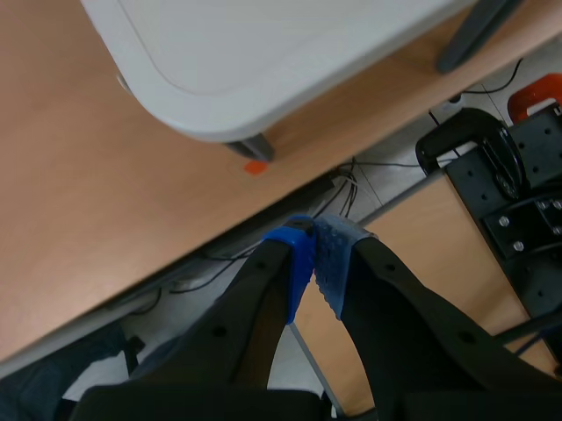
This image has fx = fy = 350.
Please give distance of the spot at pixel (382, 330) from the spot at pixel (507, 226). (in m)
~0.358 meters
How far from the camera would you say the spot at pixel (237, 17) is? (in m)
~0.198 meters
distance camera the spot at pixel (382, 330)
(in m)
~0.087 meters
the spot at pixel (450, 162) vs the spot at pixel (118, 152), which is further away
The spot at pixel (118, 152)
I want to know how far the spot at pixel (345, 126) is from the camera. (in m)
~0.418 meters
